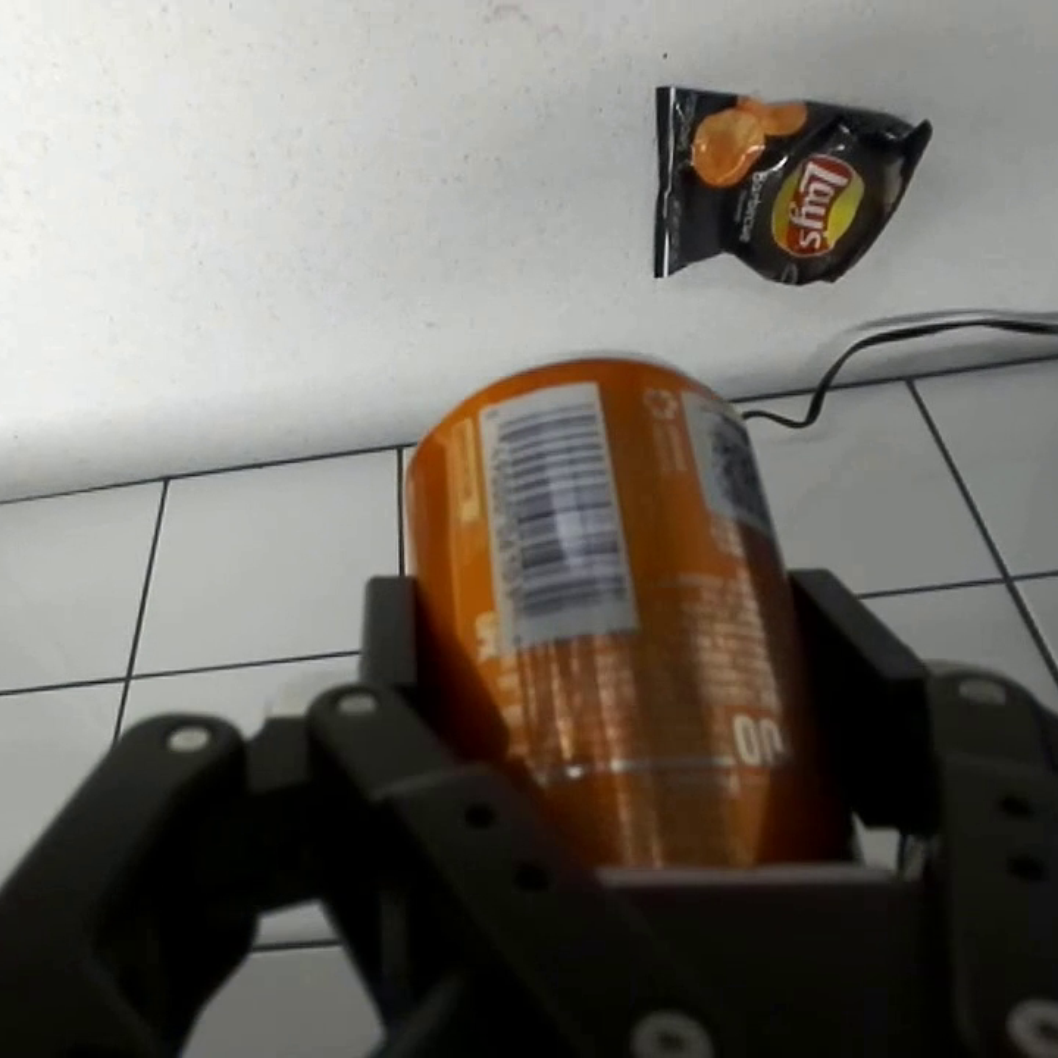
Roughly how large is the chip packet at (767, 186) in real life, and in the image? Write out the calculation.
Actual size ≈ 14.9 cm
Endpoints: (659, 181), (902, 194)
Size in pixels = √((902 − 659)² + (194 − 181)²) = 243 px
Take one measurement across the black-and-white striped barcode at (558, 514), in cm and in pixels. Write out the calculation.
Actual size ≈ 1.8 cm
Endpoints: (489, 526), (618, 504)
Size in pixels = √((618 − 489)² + (526 − 504)²) = 131 px
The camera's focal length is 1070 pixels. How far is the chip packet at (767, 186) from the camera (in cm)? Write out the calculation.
Depth = focal length × actual size ÷ size in pixels = 1070 × 14.9 ÷ 243 = 65.6 cm
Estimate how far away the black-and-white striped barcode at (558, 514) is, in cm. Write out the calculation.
Depth = focal length × actual size ÷ size in pixels = 1070 × 1.8 ÷ 131 = 14.7 cm
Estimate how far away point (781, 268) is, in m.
0.697
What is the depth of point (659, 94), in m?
0.670
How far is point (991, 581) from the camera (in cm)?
71.0
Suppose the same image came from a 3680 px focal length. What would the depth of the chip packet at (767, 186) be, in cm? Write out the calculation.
Depth = focal length × actual size ÷ size in pixels = 3680 × 14.9 ÷ 243 = 225.6 cm
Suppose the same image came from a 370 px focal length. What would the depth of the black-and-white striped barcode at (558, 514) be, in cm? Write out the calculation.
Depth = focal length × actual size ÷ size in pixels = 370 × 1.8 ÷ 131 = 5.1 cm
